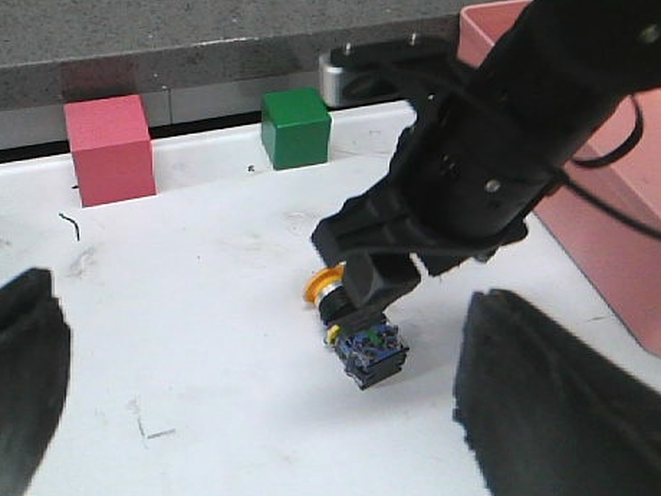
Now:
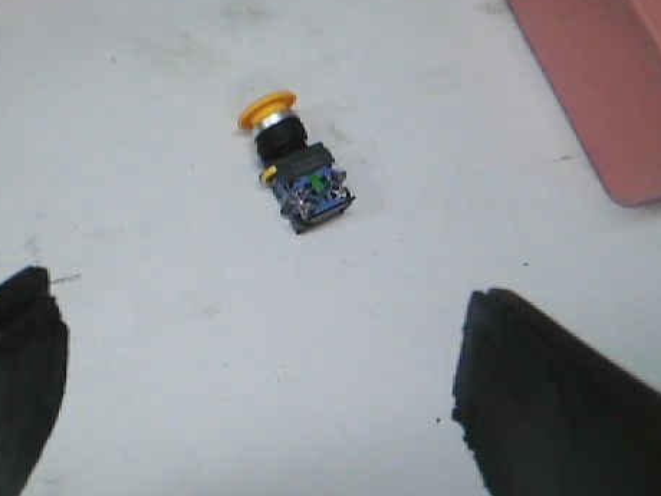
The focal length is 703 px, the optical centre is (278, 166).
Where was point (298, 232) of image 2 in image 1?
[362, 387]
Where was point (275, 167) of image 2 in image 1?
[336, 326]
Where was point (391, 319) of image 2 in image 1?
[456, 463]
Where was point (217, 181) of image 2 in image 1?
[288, 347]
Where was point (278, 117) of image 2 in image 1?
[335, 285]
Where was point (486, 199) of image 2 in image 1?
hidden
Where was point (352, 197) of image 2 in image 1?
[406, 348]
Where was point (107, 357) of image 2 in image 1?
out of view
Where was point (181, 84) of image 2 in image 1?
[254, 271]
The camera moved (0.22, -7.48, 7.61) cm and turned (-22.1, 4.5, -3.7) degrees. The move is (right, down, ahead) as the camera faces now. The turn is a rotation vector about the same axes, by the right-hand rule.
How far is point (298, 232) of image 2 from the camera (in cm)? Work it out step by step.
Match in image 1: (362, 387)
Lens distortion: small
With the camera's turn undone = (362, 387) rotated by (22.1, -4.5, 3.7) degrees = (298, 111)
Disparity in y = 111 - 232 = -121 px
Pixels from centre = 111 - 166 = -55 px
Depth = (focal length · move down - pixels from centre · move ahead) / disparity = (703 · (-7.48) - (-55) · 7.61) / (-121) = (-5258.44 - (-418.55)) / (-121) = -4839.89 / (-121) = 40.0 cm
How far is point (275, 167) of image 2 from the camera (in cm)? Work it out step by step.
Match in image 1: (336, 326)
Lens distortion: small
With the camera's turn undone = (336, 326) rotated by (22.1, -4.5, 3.7) degrees = (278, 53)
Disparity in y = 53 - 167 = -114 px
Pixels from centre = 53 - 166 = -113 px
Depth = (focal length · move down - pixels from centre · move ahead) / disparity = (703 · (-7.48) - (-113) · 7.61) / (-114) = (-5258.44 - (-859.93)) / (-114) = -4398.51 / (-114) = 38.6 cm
